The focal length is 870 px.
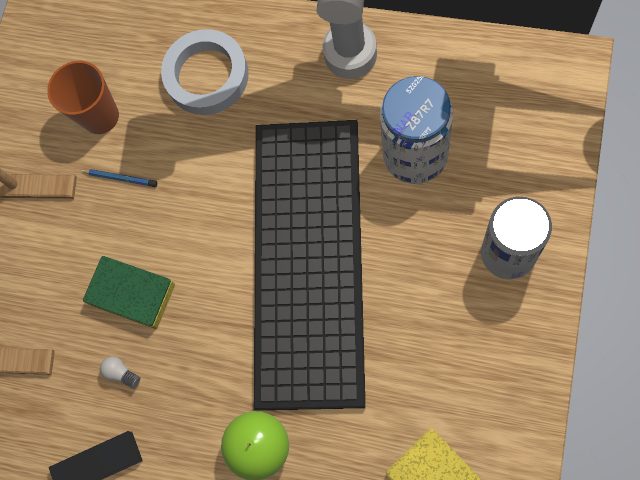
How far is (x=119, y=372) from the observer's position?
1.025m

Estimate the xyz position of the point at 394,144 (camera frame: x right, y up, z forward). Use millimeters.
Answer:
(83, 107, 967)

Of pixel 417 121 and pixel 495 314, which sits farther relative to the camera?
pixel 495 314

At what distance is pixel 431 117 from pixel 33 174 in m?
0.525

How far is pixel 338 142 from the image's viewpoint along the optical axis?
1083 millimetres

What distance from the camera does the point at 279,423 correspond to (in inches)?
38.26

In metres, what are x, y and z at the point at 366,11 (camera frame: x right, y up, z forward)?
(0.062, 0.302, 1.147)

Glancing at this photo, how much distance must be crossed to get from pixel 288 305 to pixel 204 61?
13.97 inches

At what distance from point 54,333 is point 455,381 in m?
0.492

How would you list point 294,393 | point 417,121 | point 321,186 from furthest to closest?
point 321,186
point 294,393
point 417,121

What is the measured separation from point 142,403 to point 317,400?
212 mm

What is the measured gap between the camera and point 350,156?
1076mm

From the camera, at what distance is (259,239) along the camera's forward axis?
1062mm

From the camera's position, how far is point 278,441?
0.951 m

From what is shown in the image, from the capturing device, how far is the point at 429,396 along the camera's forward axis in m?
1.005

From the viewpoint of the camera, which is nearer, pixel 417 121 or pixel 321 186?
pixel 417 121

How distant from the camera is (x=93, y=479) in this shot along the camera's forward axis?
3.279 feet

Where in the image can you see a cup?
(80, 93)
